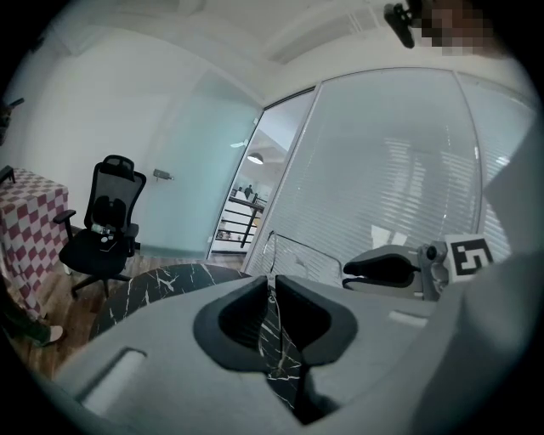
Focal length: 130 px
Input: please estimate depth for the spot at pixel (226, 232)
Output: 220.6 cm.
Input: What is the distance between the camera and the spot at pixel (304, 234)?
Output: 71.8 cm.
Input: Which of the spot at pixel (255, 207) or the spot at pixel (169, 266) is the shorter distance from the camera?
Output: The spot at pixel (169, 266).
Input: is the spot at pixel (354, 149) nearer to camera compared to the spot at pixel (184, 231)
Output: Yes.
